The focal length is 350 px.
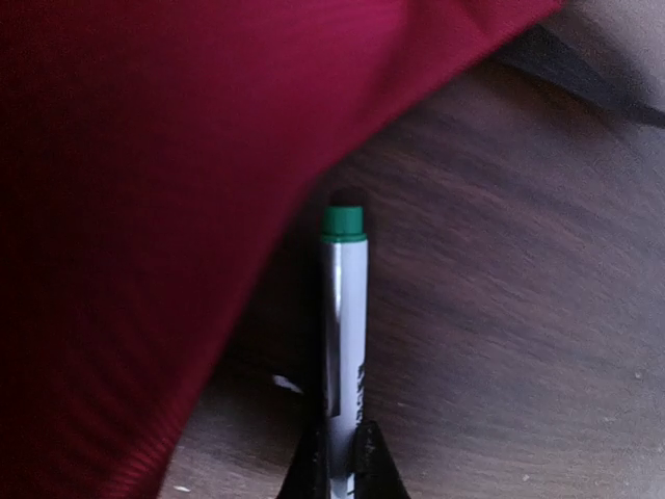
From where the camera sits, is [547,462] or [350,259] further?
[547,462]

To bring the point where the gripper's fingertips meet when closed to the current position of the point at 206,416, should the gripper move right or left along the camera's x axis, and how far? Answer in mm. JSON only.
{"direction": "left", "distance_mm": 41}

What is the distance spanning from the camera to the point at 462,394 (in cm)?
9.5

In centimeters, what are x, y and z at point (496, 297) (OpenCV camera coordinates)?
(4.4, 1.4, 9.1)

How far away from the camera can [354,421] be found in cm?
8.7

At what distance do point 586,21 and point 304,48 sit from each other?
9.2cm

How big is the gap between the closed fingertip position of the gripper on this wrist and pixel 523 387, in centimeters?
5.9

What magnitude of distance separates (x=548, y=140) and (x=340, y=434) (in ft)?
0.326

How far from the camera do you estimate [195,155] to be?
8.4cm

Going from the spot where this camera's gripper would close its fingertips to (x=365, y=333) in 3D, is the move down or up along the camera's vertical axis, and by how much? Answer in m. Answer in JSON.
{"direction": "up", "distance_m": 0.033}

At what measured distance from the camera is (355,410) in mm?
86

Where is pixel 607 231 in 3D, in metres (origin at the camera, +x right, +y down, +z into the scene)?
(0.086, -0.005, 0.089)

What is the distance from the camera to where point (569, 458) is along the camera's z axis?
0.342ft

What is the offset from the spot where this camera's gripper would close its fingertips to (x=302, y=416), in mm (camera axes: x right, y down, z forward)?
(-12, -6, 2)

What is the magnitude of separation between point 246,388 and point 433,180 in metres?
0.075

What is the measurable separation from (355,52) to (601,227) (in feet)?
0.292

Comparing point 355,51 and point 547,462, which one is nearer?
point 355,51

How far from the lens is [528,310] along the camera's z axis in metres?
0.092

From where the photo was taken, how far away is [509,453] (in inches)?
3.96

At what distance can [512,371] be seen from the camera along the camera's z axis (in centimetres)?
9.5

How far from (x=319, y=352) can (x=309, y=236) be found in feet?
0.101

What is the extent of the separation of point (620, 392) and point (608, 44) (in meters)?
0.129

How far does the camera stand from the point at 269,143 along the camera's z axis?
0.084 m

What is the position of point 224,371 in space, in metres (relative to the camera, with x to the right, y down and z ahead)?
(-0.031, 0.035, 0.091)
